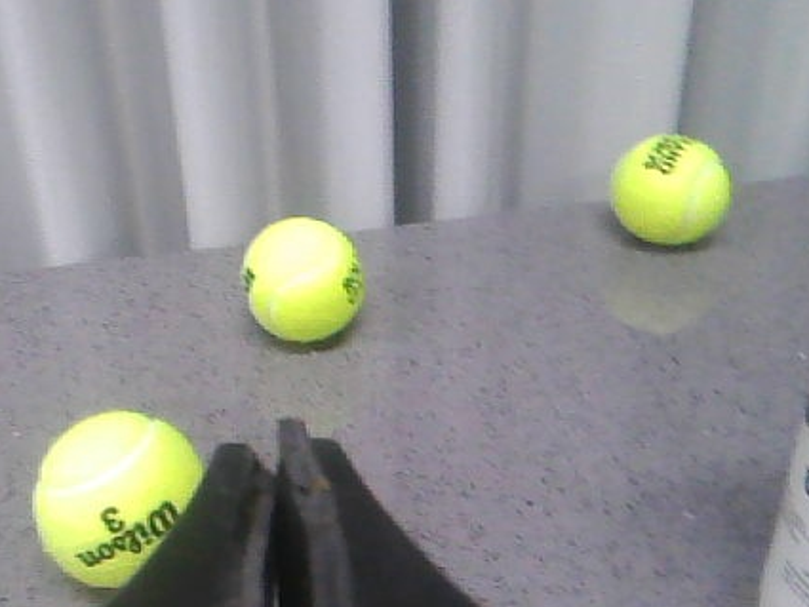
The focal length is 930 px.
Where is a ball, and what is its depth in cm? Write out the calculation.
Pixel: (120, 474)
Edges: (59, 565), (156, 420)
Apparent size = sqrt((156 - 59)^2 + (565 - 420)^2) = 174 px
Real size ≈ 6.6 cm
Depth = focal length * real size / apparent size = 930 * 6.6 / 174 = 35.3 cm
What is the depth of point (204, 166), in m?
0.615
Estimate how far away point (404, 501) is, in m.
0.414
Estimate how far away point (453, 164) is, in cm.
64.9
